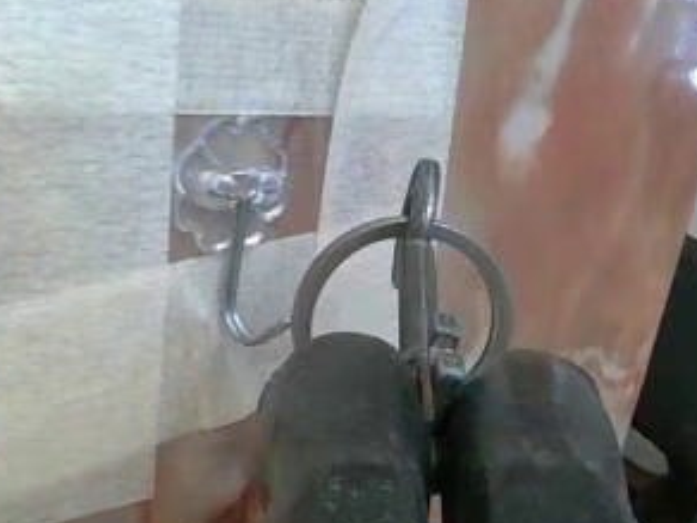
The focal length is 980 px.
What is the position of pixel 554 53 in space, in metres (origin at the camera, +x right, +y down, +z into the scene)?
(0.040, -0.040, 0.192)

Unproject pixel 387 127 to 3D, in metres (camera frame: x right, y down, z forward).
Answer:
(0.007, -0.022, 0.167)

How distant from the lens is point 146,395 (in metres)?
0.15

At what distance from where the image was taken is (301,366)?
0.348 feet

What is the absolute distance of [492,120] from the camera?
0.19 m

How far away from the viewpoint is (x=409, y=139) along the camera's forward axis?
6.77 inches

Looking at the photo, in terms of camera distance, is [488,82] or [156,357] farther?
[488,82]

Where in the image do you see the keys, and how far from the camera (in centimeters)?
(402, 280), 13.8 centimeters

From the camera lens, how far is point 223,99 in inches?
5.60

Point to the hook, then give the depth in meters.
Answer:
(239, 247), 0.153 meters

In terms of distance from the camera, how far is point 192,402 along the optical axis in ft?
0.52

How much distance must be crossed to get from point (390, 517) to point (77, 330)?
0.08 m

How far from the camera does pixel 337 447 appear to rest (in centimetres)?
7.7

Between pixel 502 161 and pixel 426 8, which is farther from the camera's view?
pixel 502 161

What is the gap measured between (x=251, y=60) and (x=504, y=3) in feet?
0.18

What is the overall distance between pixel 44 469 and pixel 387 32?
0.09 m

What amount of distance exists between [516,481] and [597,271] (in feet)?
0.54

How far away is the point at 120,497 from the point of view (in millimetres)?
155
